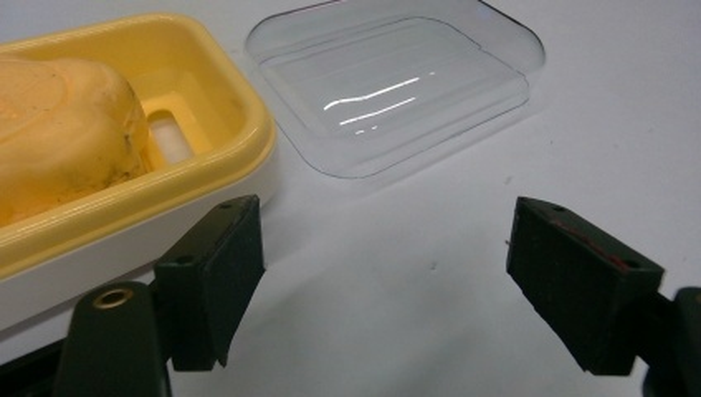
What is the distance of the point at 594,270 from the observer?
0.222 ft

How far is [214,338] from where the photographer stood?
0.066 meters

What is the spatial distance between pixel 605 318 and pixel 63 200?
0.124 m

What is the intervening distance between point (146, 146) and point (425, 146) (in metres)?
0.112

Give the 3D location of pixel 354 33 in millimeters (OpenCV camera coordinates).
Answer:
(2, -96, 209)

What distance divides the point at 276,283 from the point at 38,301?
0.205 feet

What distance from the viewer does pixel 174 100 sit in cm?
15.1

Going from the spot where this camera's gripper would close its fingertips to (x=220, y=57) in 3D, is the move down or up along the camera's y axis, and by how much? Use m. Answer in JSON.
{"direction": "up", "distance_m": 0.058}

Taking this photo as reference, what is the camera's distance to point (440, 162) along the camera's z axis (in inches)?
5.97

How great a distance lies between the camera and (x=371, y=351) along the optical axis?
0.345 feet

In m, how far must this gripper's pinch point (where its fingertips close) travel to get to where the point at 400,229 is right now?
0.020

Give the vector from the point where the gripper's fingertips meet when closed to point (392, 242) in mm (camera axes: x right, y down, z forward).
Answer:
(5, 8, 14)

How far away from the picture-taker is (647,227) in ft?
0.451

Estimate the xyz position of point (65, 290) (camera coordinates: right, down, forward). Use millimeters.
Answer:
(-77, 25, 96)

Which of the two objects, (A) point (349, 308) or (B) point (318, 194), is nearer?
(A) point (349, 308)

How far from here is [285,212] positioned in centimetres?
13.2

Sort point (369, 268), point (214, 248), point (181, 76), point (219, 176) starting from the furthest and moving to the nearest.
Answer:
point (181, 76)
point (369, 268)
point (219, 176)
point (214, 248)

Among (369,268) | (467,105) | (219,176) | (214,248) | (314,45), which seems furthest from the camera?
(314,45)

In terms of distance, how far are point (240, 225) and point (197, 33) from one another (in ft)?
0.315

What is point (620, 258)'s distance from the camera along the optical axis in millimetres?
65

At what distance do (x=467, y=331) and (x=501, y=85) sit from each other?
134 mm

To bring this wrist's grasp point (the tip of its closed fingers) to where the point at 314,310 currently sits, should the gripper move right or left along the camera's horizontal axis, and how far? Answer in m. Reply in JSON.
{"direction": "left", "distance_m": 0.021}

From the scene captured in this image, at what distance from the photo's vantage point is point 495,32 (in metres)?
0.219

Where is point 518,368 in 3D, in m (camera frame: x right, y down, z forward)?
(0.049, 0.050, 0.104)

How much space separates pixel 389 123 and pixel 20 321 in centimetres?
14.7

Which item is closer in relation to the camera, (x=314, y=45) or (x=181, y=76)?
(x=181, y=76)
